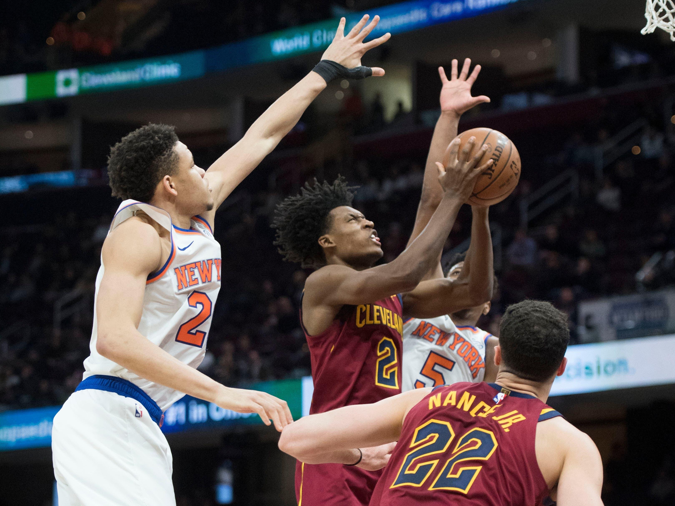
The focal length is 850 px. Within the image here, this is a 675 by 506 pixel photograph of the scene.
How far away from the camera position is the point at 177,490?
16123 millimetres

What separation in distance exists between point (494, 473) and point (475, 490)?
0.24 feet

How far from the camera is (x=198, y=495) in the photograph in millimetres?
14487

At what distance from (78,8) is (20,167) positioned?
469cm

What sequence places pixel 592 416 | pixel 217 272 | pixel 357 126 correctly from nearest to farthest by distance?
pixel 217 272, pixel 592 416, pixel 357 126

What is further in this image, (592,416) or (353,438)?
(592,416)

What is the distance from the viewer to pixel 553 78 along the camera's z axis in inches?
779

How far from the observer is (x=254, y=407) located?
98.3 inches

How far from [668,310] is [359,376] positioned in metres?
6.92

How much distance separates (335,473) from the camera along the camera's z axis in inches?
134

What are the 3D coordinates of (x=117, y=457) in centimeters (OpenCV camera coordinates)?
(-72, 67, 281)

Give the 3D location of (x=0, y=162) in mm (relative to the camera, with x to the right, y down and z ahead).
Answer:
(-9774, -2626, 24793)

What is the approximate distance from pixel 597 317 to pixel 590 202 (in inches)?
178

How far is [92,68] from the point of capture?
20933 mm

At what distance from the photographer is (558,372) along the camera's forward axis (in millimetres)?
2556

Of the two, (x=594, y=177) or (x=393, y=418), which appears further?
(x=594, y=177)

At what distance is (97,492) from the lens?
2.76m

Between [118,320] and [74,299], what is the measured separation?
15.6 meters

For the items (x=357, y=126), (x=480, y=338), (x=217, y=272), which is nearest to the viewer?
(x=217, y=272)

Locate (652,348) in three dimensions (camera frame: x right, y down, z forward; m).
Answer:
(3.37, 1.02, 9.12)

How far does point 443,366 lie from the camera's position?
4326mm

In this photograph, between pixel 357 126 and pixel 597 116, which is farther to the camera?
pixel 357 126

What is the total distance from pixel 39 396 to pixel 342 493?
10684mm
